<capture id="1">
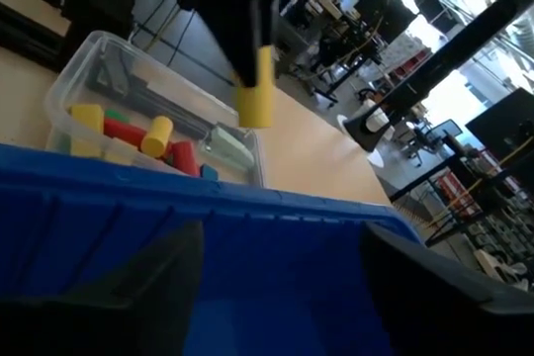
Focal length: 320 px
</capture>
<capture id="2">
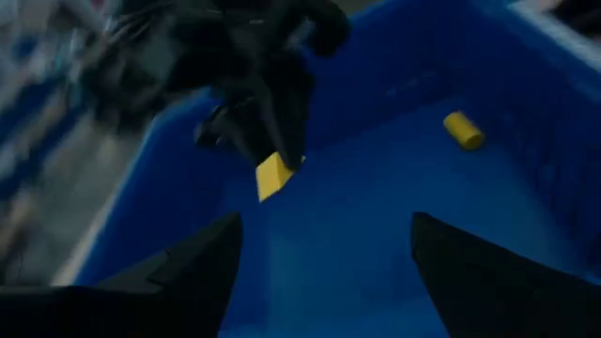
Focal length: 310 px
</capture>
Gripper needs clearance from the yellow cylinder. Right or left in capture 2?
left
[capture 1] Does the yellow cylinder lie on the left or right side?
left
